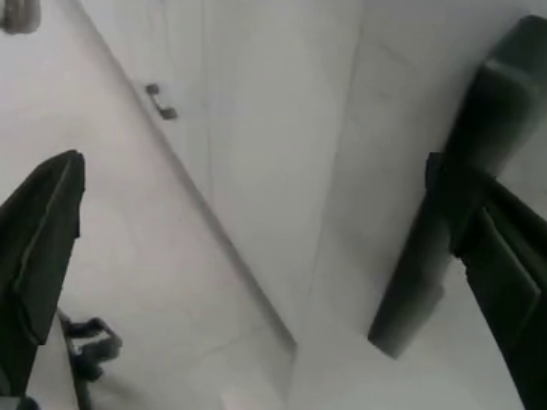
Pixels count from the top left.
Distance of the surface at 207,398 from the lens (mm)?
Approximately 740 millimeters.

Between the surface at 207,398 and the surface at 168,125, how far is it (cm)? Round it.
49 centimeters

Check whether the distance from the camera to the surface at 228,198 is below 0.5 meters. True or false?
false

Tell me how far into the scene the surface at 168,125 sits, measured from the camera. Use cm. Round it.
92 centimeters from the camera.

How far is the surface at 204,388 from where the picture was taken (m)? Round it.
Depth: 0.75 meters.

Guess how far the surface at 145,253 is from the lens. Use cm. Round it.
Maybe 92 centimeters.

